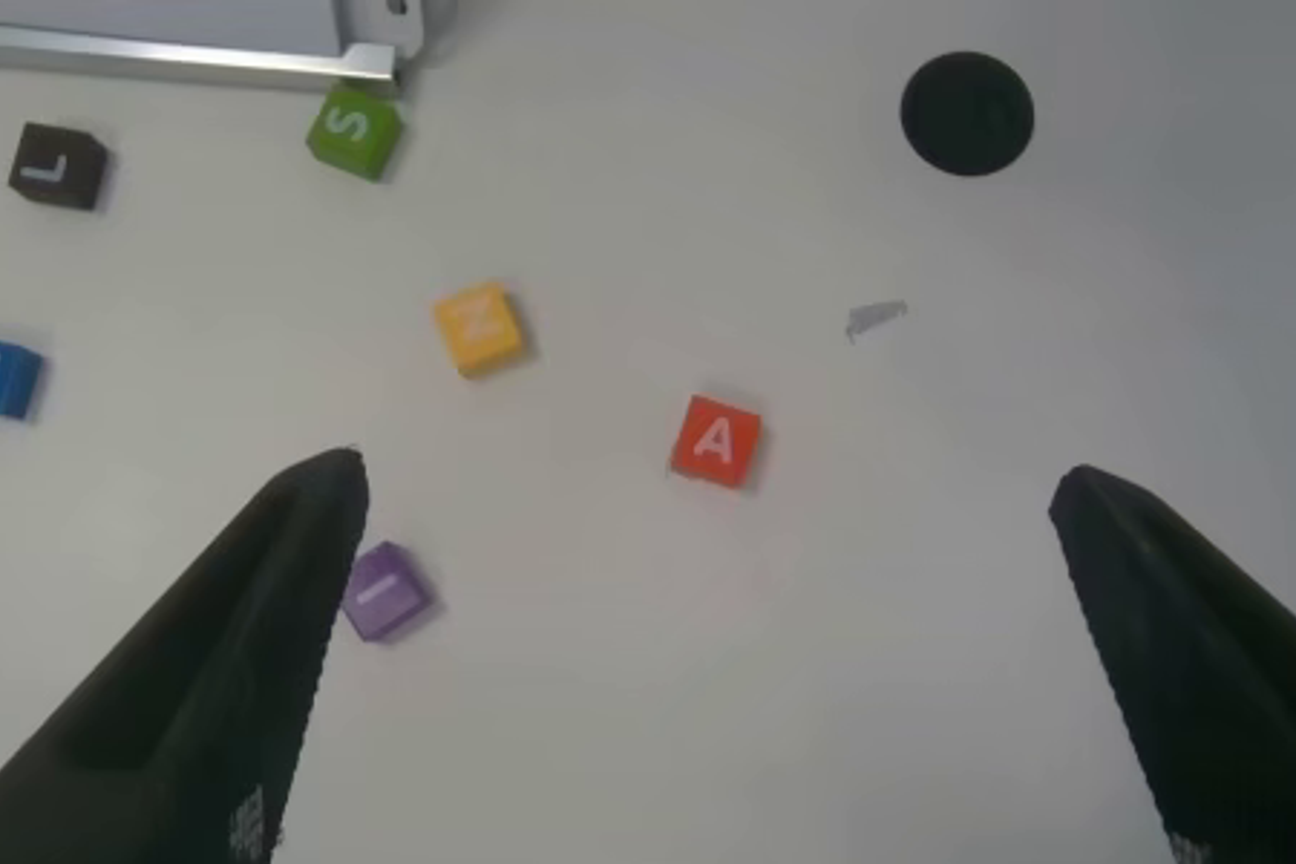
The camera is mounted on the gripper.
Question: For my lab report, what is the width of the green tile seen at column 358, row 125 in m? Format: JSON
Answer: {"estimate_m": 0.032}

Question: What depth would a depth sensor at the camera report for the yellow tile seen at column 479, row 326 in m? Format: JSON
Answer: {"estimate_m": 0.381}

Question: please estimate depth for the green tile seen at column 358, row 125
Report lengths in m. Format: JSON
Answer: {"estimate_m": 0.390}

